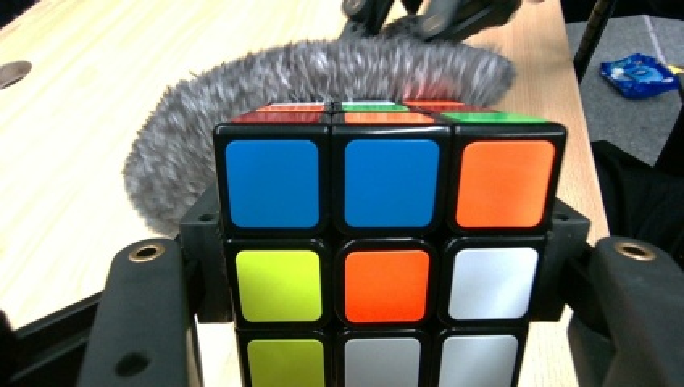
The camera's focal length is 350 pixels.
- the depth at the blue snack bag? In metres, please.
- 1.191 meters.
